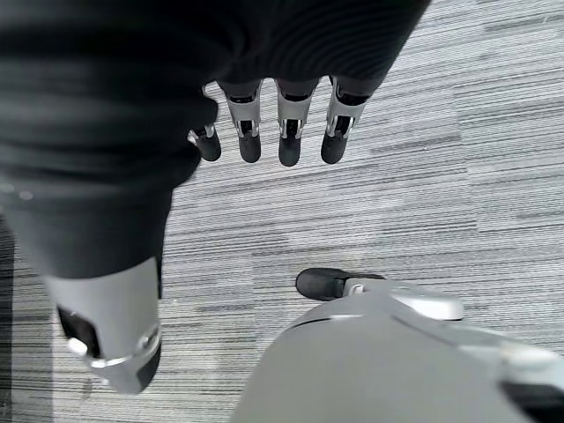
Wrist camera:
- Which is nearest the camera out of the spot at pixel (x=217, y=175) and the spot at pixel (x=474, y=307)?
= spot at pixel (x=474, y=307)
- So how far away from us is the spot at pixel (x=168, y=241) in this picture? Answer in inches.
= 26.4
- Camera distance of the spot at pixel (x=547, y=156)? Answer in inches.
= 20.8
- The spot at pixel (x=486, y=398) vs the spot at pixel (x=142, y=322), which is nearer the lens?
= spot at pixel (x=142, y=322)
- How far away does the spot at pixel (x=546, y=285) sit from the point where this was shot? Answer in inches.
= 19.7
- Find the real distance, not the image one, between the spot at pixel (x=217, y=175) and the spot at pixel (x=486, y=398). Answer in inches.
= 24.1
